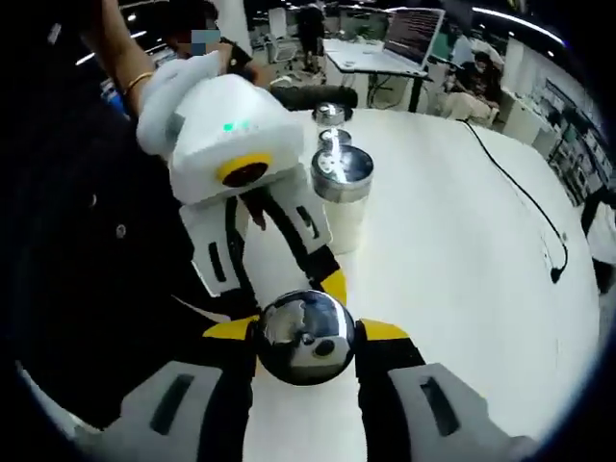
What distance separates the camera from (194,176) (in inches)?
2.86

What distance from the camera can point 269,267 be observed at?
24.7 centimetres

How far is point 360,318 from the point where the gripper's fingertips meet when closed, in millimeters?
99

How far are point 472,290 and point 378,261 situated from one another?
146 millimetres

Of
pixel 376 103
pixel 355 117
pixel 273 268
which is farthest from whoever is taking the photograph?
pixel 376 103

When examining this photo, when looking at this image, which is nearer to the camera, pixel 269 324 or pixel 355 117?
pixel 269 324

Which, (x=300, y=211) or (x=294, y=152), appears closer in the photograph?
(x=294, y=152)

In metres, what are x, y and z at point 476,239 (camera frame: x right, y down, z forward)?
(0.269, 0.013, 0.233)

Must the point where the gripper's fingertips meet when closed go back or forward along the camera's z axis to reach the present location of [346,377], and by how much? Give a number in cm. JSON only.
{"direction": "forward", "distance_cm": 4.0}

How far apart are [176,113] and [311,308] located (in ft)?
0.40

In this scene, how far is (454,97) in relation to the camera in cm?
114.5

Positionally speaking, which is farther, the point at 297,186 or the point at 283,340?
the point at 297,186

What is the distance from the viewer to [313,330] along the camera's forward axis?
0.10 meters

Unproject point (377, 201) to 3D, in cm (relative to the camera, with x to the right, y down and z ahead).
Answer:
(10.8, -4.3, 28.7)

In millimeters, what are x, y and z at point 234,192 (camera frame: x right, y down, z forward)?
(-45, -24, 121)

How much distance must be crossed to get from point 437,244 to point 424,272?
0.05 m

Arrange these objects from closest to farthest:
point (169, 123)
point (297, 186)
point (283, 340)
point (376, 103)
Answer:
point (169, 123) < point (283, 340) < point (297, 186) < point (376, 103)

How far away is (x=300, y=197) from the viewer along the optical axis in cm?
14.1

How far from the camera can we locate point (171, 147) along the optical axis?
7.8cm

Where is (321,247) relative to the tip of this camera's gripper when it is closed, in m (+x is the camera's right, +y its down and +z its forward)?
(0.001, -0.043, 0.018)

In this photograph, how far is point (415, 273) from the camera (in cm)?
22.2

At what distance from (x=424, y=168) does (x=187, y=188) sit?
0.38 m

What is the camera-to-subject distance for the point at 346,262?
24.1 cm

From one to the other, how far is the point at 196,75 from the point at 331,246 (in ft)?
0.68

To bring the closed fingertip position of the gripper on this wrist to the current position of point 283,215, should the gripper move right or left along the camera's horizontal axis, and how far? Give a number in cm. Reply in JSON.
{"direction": "left", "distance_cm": 2.6}

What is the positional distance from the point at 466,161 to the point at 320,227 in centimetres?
42.7

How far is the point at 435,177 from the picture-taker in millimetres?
306
